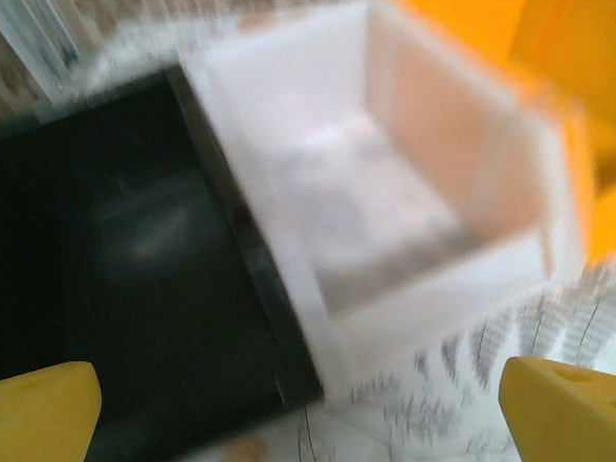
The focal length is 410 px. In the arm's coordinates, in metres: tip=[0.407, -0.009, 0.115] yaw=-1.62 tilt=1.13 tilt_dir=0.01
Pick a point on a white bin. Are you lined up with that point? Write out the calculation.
White bin: at (408, 191)
Where the gripper would land if lowered vertically: (326, 455)
Offset right in the image ~ 0.057 m
Offset up in the image ~ 0.140 m
Image right, in the arm's axes = (cos(yaw), sin(yaw)) = (cos(-1.62), sin(-1.62)) = (-0.049, -0.999)
Image up, in the arm's axes = (-sin(yaw), cos(yaw)) = (0.999, -0.049)
Move = offset right * image right + offset up * image up = 0.057 * (-0.049, -0.999) + 0.140 * (0.999, -0.049) = (0.137, -0.064) m
Target = tip + move = (0.407, -0.009) + (0.137, -0.064) = (0.544, -0.073) m
Length of the move = sqrt(0.137**2 + (-0.064)**2) = 0.151 m
Lined up (within 0.02 m)? 0.151 >= 0.02, so no
